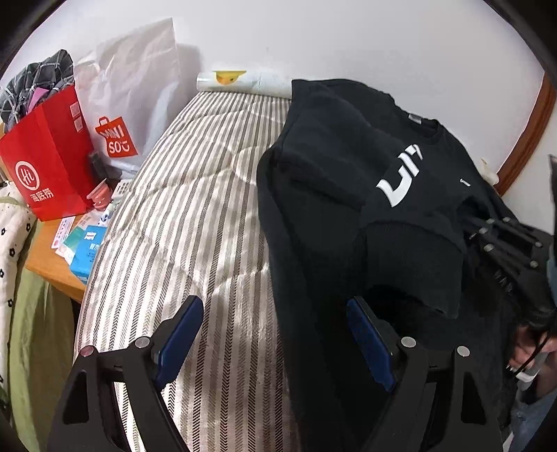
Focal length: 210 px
Which object lies further away from the lens, the point at (166, 248) or the point at (183, 170)? The point at (183, 170).
Looking at this photo, would you say the point at (193, 347) is nearer to the camera than the point at (164, 259)? True or false? True.
What distance is the point at (105, 179) from the camera at? 32.5 cm.
In this picture, how far from the camera is the point at (195, 360)? 10.3 cm.
how far away is the point at (390, 332) from the camera in this shot 7.5 cm.
